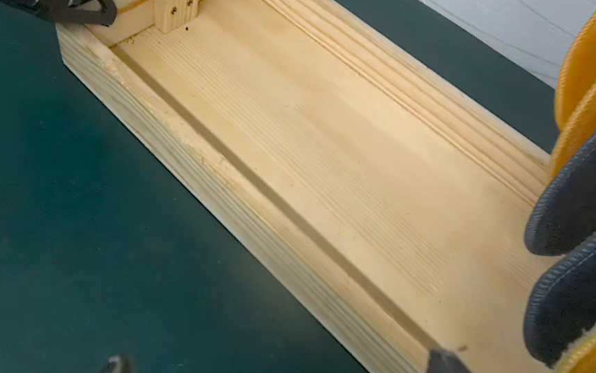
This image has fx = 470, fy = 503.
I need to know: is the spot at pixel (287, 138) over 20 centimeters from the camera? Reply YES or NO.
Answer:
YES.
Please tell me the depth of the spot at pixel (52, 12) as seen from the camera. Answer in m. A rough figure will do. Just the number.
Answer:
0.32
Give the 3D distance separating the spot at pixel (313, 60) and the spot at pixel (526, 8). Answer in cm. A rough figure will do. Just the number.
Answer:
28
